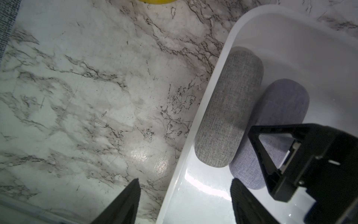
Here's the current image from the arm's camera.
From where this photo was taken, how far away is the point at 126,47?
~19.4 cm.
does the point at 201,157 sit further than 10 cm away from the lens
Yes.
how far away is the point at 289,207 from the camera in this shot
~22.1 cm.
